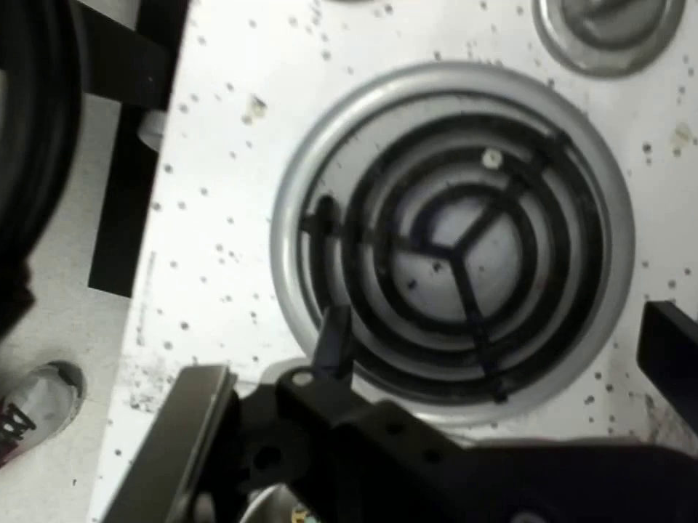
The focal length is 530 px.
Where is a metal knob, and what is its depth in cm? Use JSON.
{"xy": [607, 37], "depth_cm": 19.0}
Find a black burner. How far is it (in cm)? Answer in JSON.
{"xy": [487, 353], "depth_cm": 20.3}
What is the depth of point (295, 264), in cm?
19.8
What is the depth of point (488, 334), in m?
0.205
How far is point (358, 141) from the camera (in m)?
0.191
